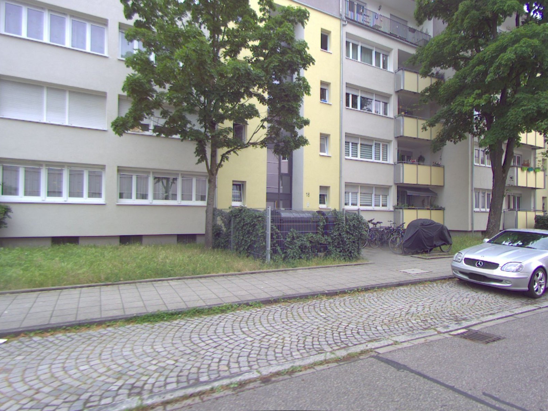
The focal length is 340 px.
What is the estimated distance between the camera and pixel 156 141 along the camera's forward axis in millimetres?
14308

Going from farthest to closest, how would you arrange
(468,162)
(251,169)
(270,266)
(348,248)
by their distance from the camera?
(468,162) > (251,169) > (348,248) > (270,266)

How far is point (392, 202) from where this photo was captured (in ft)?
67.4

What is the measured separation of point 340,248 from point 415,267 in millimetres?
2108

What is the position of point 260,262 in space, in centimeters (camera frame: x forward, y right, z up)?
(867, -35, -141)

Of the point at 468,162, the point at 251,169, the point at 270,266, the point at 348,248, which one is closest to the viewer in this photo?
the point at 270,266

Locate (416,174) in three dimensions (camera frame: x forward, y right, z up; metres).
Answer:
(20.68, 8.91, 1.86)

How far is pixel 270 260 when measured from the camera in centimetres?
865

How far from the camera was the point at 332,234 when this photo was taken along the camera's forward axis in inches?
381

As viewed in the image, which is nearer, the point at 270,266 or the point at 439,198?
the point at 270,266

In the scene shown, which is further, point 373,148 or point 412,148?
point 412,148

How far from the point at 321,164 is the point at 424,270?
10478mm

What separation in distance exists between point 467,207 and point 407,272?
14795mm

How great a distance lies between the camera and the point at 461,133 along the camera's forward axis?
18287 mm

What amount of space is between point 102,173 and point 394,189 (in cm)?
1600

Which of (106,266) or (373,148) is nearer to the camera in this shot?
(106,266)

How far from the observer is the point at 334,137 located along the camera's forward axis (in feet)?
61.0

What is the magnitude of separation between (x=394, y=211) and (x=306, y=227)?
13.1 meters

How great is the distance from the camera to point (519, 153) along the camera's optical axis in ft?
78.6

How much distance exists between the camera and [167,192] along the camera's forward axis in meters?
14.9

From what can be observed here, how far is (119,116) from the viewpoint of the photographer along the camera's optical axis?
1084 centimetres

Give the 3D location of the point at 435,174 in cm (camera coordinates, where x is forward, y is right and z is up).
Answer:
(2134, 1046, 192)

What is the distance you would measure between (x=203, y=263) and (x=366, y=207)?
1381cm
